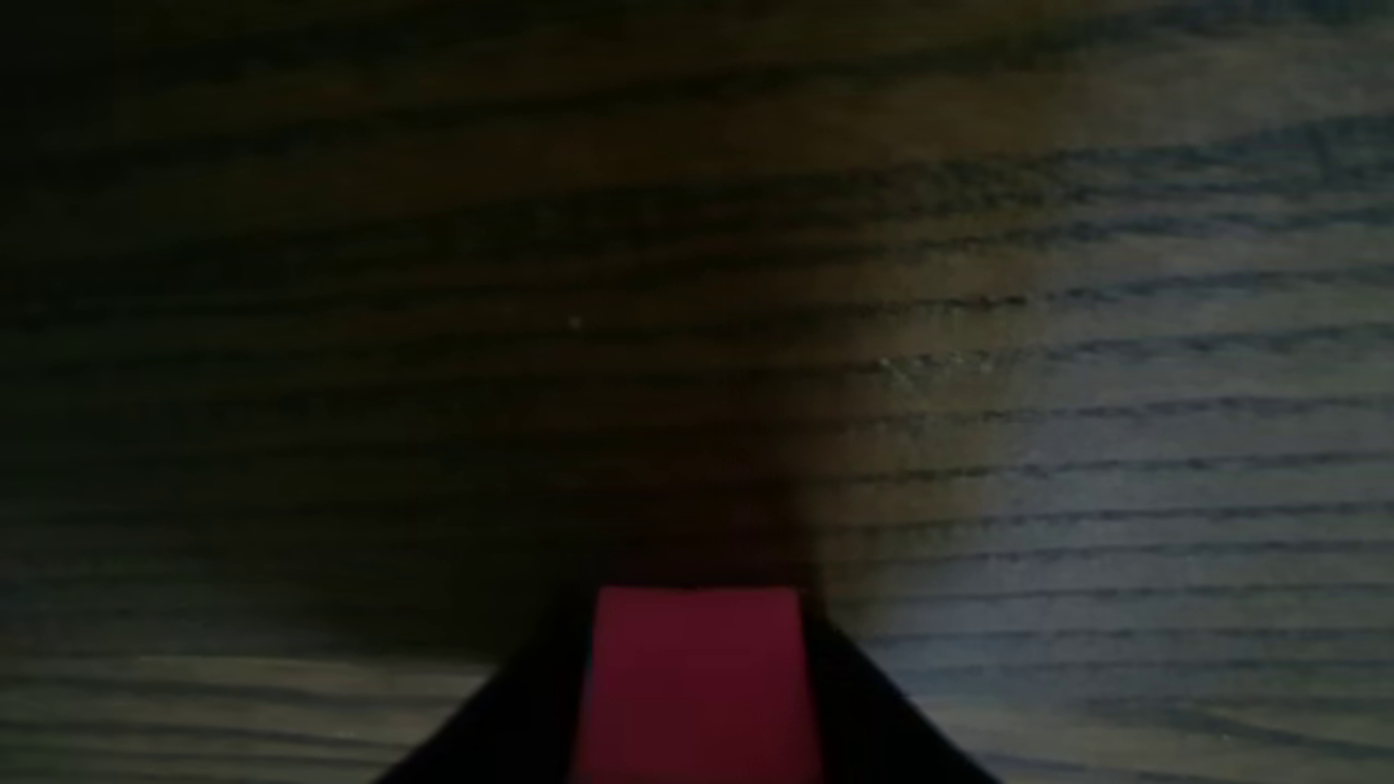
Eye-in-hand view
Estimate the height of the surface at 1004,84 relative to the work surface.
0.0 centimeters

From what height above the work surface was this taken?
6.9 centimeters

